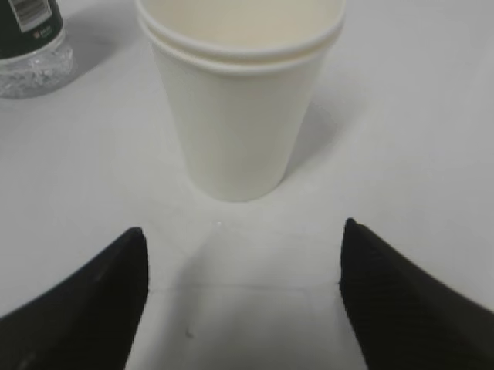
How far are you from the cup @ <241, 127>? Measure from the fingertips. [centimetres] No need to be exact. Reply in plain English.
The cup @ <241, 127> sits 5 centimeters from the gripper's fingertips.
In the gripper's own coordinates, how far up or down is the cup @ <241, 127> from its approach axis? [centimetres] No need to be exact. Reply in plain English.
For the arm to point straight at the cup @ <241, 127>, its up/down shift in the gripper's frame is 3 centimeters up.
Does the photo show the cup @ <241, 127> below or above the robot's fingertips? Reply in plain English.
In the photo, the cup @ <241, 127> is above the robot's fingertips.
